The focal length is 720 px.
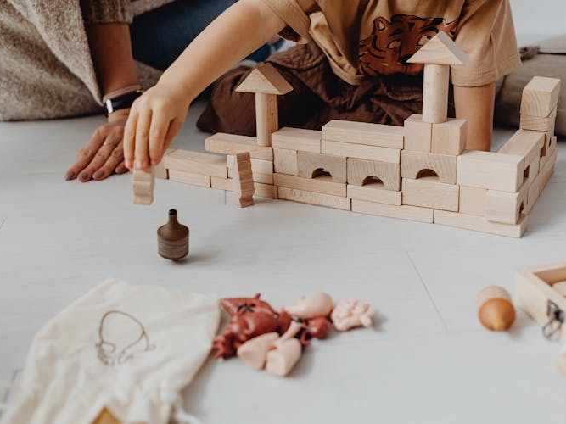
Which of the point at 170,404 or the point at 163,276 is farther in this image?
the point at 163,276

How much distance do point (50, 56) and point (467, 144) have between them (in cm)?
91

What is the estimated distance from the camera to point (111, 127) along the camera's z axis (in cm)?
135

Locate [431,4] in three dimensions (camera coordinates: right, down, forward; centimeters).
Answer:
(22, -31, 107)

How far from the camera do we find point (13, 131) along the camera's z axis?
5.07ft

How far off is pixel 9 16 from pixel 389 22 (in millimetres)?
786

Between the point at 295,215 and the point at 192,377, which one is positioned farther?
the point at 295,215

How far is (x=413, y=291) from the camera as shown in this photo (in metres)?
0.86

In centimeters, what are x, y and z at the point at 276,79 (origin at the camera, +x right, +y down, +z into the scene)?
(-1, -20, 110)

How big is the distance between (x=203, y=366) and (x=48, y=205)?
1.76 ft

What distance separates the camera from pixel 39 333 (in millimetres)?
746

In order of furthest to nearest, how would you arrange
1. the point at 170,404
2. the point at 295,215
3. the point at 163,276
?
the point at 295,215 > the point at 163,276 > the point at 170,404

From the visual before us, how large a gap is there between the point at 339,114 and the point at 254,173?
0.81ft

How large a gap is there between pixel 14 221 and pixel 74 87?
1.87 ft

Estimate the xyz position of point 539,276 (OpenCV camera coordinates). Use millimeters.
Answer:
(288, 72, 806)

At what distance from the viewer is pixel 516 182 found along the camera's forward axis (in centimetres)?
96

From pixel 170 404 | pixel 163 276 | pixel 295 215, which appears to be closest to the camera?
pixel 170 404

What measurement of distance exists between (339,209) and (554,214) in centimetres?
32

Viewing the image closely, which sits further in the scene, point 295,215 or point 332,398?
point 295,215

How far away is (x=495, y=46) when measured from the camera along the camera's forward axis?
1.10 m

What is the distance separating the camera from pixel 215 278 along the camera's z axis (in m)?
0.91

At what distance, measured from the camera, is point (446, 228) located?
102 centimetres

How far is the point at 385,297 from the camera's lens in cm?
85
